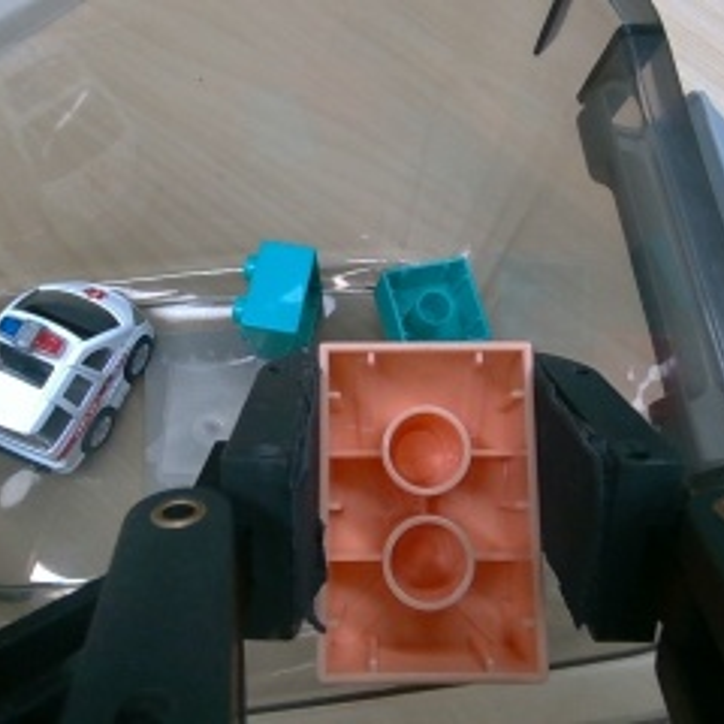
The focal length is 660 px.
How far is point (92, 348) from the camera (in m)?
0.21
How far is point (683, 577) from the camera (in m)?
0.07
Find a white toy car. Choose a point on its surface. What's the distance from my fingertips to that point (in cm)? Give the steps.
Where the fingertips would meet: pixel (418, 399), depth ≈ 11.2 cm
White toy car: pixel (64, 354), depth ≈ 20.0 cm
Ahead = object depth - fingertip depth = 20.0 - 11.2 = 8.8 cm
Right of the fingertips ≈ -10.1 cm
Down from the fingertips ≈ -0.9 cm
Distance = √(ahead² + right² + down²) = √(8.8² + (-10.1)² + (-0.9)²) = 13.4 cm
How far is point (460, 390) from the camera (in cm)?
9.5
